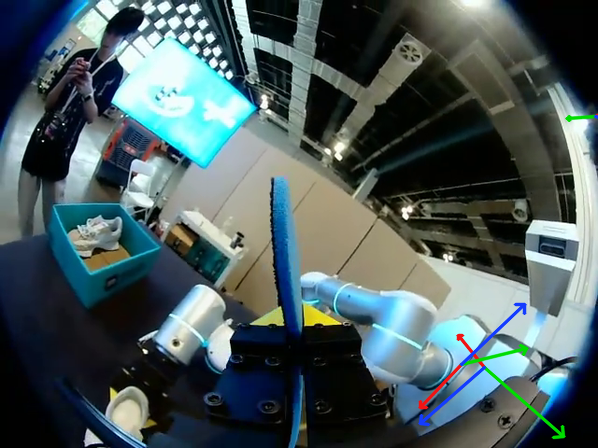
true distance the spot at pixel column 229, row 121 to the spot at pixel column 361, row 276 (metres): 2.0
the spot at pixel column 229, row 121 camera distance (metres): 1.3
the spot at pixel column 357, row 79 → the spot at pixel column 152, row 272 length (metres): 5.2
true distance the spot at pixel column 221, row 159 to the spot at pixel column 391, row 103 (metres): 4.4
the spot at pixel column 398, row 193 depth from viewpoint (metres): 6.4
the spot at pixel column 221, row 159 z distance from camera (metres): 2.3
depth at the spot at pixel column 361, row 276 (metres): 2.1
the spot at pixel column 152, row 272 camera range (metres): 0.7
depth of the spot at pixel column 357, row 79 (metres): 3.6
